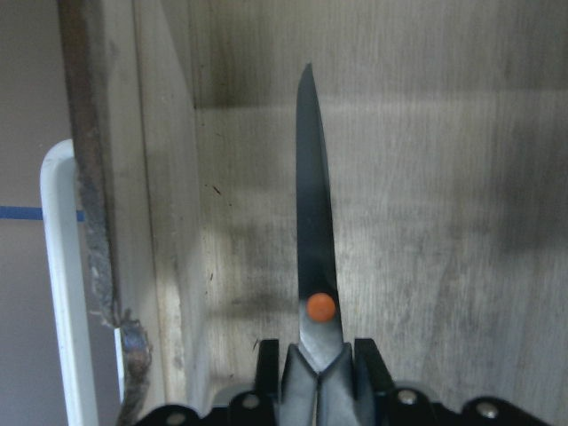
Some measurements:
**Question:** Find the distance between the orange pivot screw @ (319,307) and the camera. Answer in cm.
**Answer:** 14.6 centimeters

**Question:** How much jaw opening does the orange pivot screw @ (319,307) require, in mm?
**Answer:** 10 millimeters

